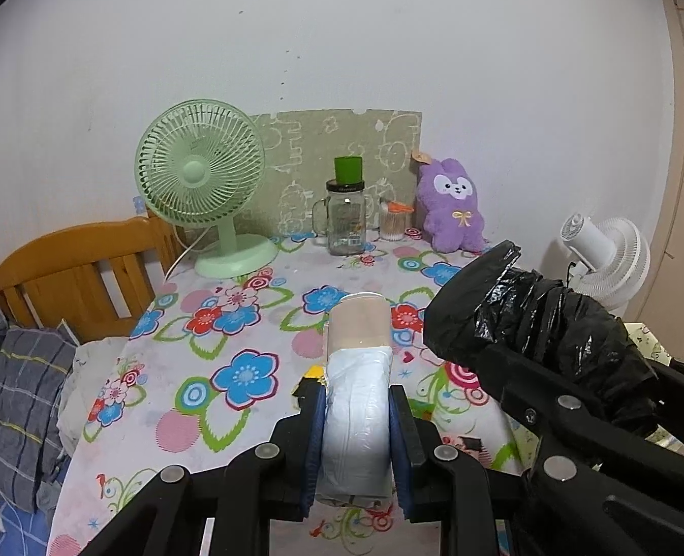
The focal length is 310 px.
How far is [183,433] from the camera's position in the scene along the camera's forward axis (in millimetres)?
266

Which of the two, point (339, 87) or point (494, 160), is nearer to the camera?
point (339, 87)

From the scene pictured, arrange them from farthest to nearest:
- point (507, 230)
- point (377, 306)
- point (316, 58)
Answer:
1. point (507, 230)
2. point (316, 58)
3. point (377, 306)

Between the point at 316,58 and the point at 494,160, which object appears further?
the point at 494,160

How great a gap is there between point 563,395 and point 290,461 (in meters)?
0.076

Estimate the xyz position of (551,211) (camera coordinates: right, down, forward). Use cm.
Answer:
(60.2, -21.0, 74.7)

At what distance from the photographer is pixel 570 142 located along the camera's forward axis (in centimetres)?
64.3

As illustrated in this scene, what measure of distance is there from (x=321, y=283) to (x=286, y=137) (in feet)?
1.110

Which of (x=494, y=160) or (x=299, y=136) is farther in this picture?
(x=494, y=160)

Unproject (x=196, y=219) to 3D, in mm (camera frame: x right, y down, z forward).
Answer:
(-237, -99, 467)

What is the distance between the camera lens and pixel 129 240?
628mm

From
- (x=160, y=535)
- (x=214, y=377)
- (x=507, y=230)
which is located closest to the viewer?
(x=160, y=535)

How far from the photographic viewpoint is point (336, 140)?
24.80 inches

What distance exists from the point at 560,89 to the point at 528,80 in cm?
11.4

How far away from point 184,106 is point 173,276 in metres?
0.338

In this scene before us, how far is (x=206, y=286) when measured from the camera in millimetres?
523

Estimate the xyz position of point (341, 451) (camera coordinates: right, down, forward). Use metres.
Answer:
(-0.001, 0.056, 0.091)

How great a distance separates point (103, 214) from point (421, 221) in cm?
78.8

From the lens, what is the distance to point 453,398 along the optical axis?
301 mm

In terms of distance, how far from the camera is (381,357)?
121mm

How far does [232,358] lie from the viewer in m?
0.367

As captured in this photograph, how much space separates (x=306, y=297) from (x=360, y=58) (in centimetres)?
51.0

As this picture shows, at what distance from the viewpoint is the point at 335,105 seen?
59.3 centimetres
